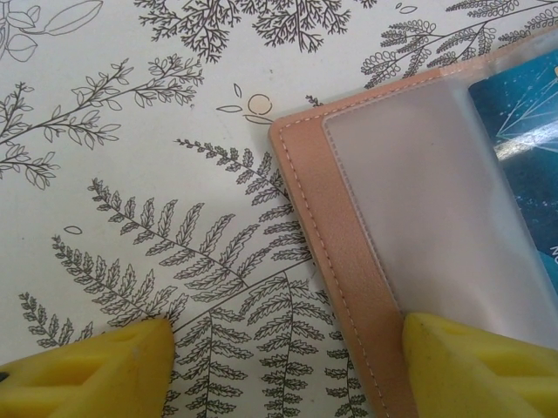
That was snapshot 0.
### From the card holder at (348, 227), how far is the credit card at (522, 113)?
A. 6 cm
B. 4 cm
A

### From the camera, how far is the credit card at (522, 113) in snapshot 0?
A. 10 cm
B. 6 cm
A

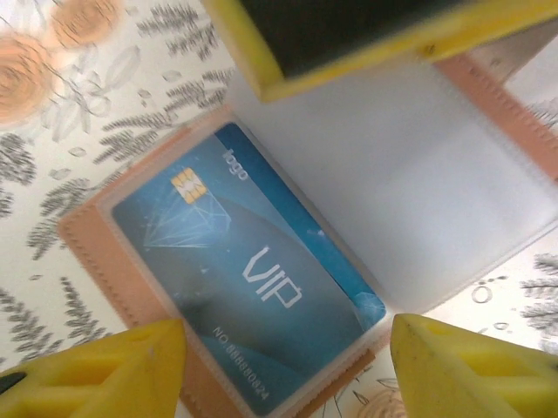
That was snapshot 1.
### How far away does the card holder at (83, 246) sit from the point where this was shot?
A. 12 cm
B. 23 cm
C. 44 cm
A

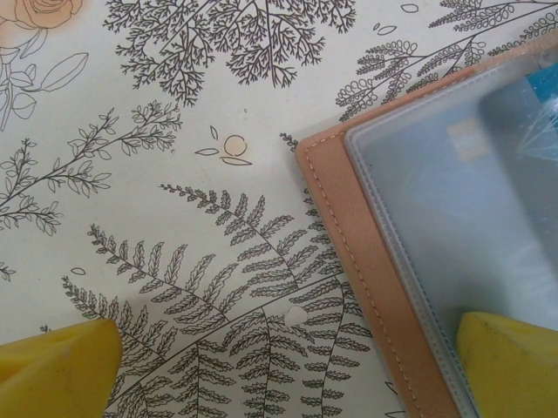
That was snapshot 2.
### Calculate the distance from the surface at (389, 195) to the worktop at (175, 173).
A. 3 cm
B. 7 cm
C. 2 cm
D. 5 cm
B

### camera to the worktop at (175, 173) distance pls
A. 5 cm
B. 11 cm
B

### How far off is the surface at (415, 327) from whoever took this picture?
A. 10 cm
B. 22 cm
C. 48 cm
A

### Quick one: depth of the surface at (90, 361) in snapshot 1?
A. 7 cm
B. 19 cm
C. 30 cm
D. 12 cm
A

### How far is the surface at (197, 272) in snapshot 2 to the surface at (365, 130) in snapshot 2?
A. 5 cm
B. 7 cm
B

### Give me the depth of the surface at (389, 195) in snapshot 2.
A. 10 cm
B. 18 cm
A

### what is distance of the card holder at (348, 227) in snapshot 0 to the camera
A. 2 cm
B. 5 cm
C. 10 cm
C

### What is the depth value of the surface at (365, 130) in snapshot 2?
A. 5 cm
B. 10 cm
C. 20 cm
B

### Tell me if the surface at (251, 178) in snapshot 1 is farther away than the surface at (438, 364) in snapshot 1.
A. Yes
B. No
A

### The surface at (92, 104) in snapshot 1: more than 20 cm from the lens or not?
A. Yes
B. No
B

